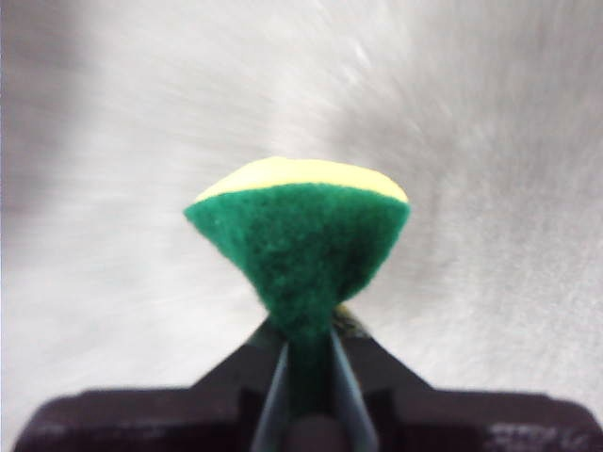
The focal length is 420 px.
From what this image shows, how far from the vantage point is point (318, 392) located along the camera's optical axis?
0.10m

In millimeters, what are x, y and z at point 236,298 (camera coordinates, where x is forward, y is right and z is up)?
(218, -37, -38)

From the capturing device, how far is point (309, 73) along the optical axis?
0.672 feet

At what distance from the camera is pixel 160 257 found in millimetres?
221

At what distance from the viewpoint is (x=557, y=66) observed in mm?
191

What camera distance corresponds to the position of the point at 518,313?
20.0cm

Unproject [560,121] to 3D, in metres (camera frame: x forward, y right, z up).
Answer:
(0.193, 0.113, 0.047)

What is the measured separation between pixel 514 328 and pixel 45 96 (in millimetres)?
260

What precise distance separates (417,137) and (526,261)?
7.7 cm

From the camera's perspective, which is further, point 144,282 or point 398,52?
point 144,282

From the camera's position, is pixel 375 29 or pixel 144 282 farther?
pixel 144 282

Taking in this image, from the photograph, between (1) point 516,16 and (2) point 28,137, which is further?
(2) point 28,137

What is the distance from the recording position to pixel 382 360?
91mm

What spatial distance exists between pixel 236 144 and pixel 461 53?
0.11 metres

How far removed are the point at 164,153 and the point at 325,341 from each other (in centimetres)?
15.4

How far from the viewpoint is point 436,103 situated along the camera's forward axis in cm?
19.8

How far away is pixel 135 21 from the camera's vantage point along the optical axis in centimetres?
21.2

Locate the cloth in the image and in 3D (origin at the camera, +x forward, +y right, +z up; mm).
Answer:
[299, 253], at (102, -2, -7)
